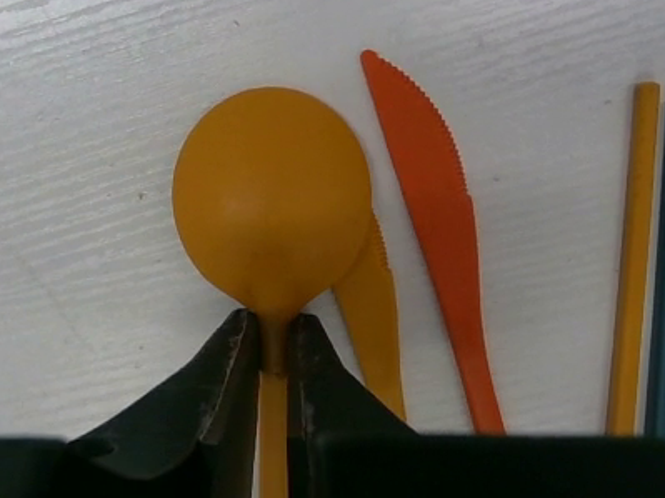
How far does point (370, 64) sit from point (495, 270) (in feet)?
0.17

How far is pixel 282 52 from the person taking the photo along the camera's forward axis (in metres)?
0.13

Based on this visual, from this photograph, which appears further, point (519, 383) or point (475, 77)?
point (519, 383)

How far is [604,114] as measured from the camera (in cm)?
13.8

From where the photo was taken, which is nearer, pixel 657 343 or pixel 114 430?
pixel 114 430

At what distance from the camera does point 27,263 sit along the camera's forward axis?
141 millimetres

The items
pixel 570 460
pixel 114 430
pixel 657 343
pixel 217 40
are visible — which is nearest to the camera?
pixel 570 460

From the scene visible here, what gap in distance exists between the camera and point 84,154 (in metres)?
0.13

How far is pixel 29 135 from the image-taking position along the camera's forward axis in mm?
132

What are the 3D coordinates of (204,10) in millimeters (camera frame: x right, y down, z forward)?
(-25, -47, 127)

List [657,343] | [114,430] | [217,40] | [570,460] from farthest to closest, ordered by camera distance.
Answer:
[657,343] > [217,40] > [114,430] > [570,460]

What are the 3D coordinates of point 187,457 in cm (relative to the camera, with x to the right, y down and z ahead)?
(-1.6, 2.2, 6.9)

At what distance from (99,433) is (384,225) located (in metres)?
0.08

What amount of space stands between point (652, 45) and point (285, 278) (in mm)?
88

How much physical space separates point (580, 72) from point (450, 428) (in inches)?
3.38

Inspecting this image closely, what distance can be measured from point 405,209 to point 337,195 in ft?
0.06

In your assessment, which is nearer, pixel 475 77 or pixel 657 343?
pixel 475 77

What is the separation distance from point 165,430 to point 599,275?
10.8cm

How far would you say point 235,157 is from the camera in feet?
0.43

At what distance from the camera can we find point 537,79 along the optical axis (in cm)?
13.5

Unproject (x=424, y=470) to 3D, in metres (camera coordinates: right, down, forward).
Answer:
(0.004, 0.011, 0.032)

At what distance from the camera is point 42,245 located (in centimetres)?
14.0

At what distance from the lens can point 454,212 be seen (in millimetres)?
142
